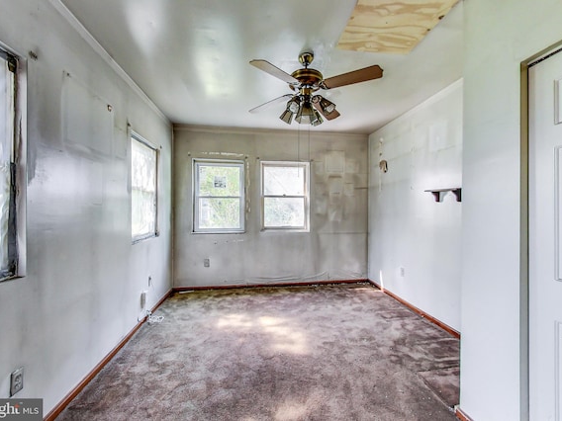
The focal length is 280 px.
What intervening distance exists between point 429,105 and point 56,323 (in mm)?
3797

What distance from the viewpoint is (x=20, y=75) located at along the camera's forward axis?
4.86 ft

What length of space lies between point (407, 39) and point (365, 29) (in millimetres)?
332

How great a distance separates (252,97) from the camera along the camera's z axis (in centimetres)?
308

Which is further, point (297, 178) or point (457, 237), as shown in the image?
point (297, 178)

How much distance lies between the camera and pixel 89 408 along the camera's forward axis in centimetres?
179

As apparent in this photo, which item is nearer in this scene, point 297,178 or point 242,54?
point 242,54

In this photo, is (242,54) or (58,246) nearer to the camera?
(58,246)

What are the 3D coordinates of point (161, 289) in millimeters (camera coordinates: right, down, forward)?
(-1592, 1052, 3794)

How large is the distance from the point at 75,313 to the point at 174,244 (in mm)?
2397

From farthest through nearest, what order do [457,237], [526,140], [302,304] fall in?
[302,304]
[457,237]
[526,140]

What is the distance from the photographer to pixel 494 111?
4.59 feet

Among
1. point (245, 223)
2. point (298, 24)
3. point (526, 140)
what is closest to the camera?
point (526, 140)

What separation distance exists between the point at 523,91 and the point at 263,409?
2.25m

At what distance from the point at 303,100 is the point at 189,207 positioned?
107 inches

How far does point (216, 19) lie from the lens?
181 cm

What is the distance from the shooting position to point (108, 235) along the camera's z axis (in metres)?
2.37

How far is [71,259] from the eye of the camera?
1.89 metres

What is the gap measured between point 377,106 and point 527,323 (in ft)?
8.90

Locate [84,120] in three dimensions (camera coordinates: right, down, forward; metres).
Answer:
(-1.39, -0.64, 2.03)

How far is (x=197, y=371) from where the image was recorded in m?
2.20

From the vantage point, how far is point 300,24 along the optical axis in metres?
1.82

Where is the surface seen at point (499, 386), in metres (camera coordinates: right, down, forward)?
(1.11, 0.90, 1.38)
